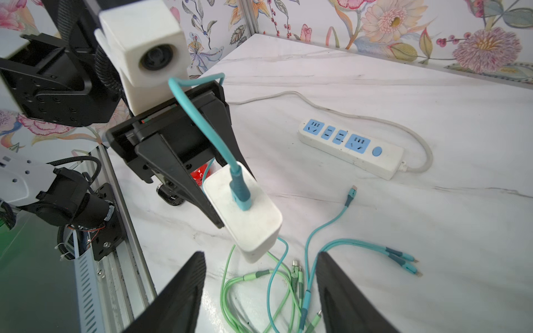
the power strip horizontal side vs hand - right
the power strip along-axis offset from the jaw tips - 25.6 centimetres
